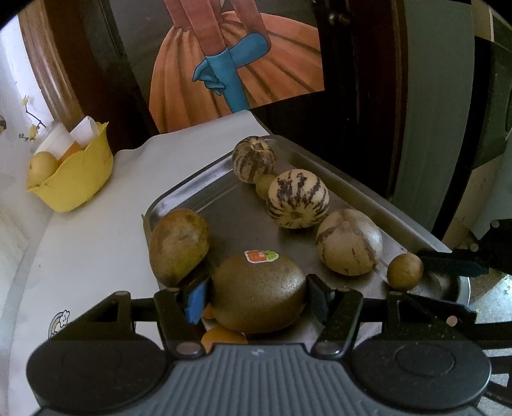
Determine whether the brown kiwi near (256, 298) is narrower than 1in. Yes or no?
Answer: no
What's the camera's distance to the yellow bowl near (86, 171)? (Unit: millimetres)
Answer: Seen from the camera, the yellow bowl near (86, 171) lies at a depth of 321mm.
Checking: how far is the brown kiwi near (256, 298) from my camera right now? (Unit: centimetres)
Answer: The brown kiwi near (256, 298) has a depth from the camera of 12.6cm.
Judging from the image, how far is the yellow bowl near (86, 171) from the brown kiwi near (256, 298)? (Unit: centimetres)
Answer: Between the yellow bowl near (86, 171) and the brown kiwi near (256, 298), the distance is 37.4cm.
